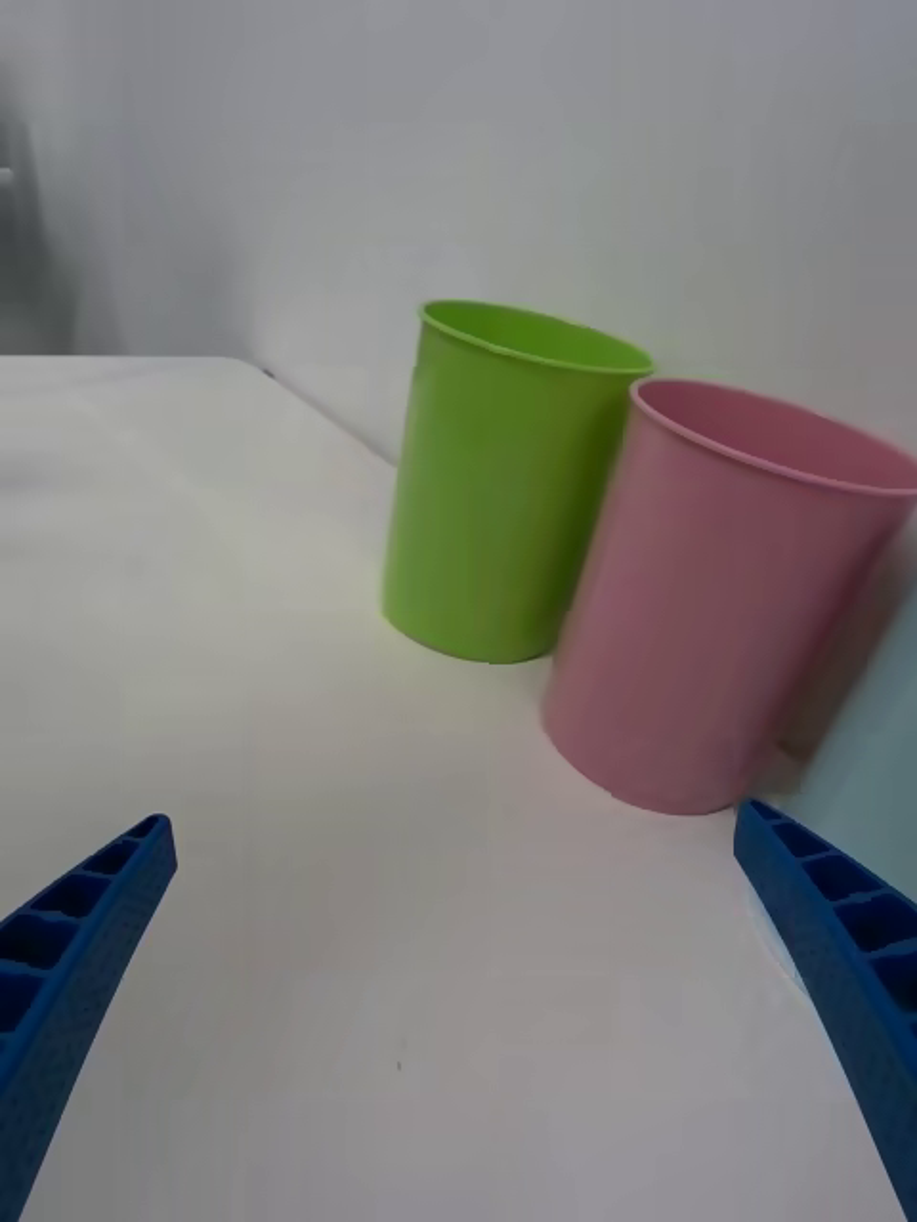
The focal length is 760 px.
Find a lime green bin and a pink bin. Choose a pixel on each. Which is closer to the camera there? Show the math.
Lime green bin: pixel (501, 487), depth ≈ 48.0 cm
Pink bin: pixel (717, 594), depth ≈ 38.1 cm
Compare the depths: 38.1 < 48.0
Closer to the camera: pink bin
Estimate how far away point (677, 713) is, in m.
0.419
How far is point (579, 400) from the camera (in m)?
0.449
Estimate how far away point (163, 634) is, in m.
0.503
